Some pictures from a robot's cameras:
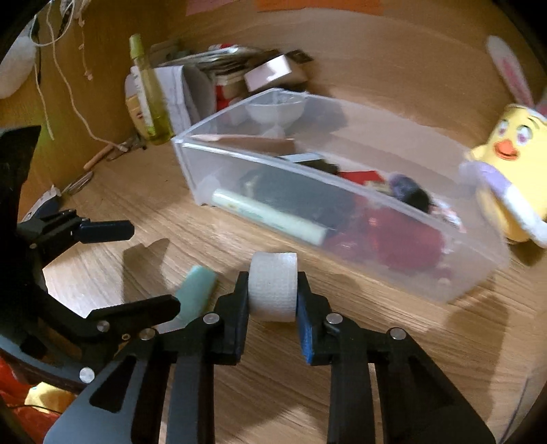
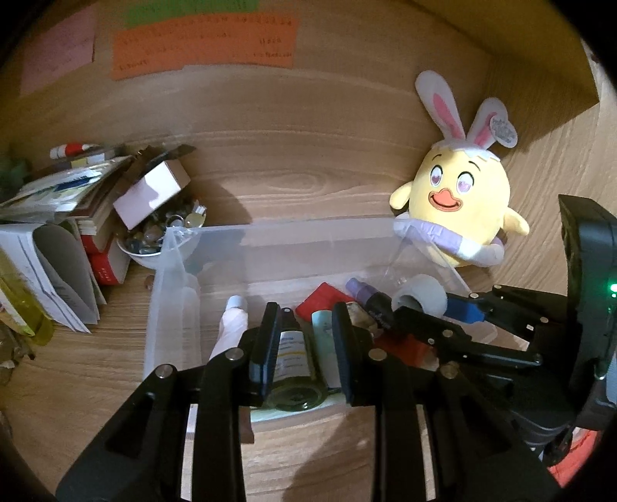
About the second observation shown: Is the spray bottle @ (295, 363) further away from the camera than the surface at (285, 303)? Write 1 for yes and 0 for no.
0
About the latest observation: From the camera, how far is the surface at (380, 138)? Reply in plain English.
294mm or so.
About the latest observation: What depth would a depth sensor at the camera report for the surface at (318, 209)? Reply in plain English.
The depth is 347mm.
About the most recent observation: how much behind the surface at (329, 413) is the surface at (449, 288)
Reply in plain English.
The gap is 44mm.
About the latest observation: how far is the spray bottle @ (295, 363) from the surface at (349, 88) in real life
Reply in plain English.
Somewhere around 291mm.
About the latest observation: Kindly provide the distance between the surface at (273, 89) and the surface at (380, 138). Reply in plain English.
Close to 160mm.
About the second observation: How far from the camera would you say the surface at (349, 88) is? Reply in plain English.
Close to 237mm.
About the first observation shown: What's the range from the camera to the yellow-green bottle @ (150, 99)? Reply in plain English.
Maybe 265mm.
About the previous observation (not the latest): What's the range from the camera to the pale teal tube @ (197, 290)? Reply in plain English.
137mm from the camera.
